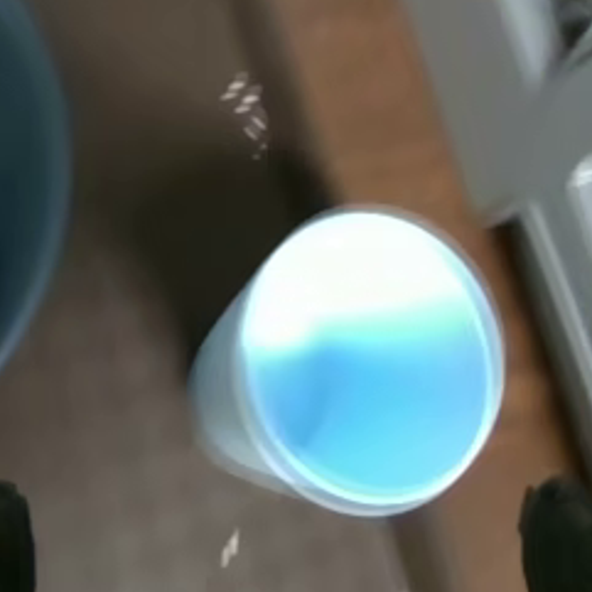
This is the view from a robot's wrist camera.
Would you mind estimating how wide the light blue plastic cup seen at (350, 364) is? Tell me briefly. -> Close to 2.9 inches.
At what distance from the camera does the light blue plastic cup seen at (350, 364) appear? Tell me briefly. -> 9.8 inches, roughly.
